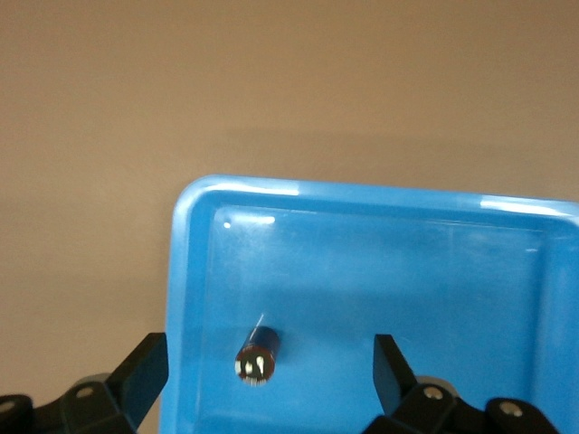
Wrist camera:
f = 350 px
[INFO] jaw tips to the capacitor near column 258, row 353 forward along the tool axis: 8.3 centimetres
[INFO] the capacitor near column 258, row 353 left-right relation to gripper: Left
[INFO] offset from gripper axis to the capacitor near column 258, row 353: 1.4 centimetres left, then 4.0 centimetres down
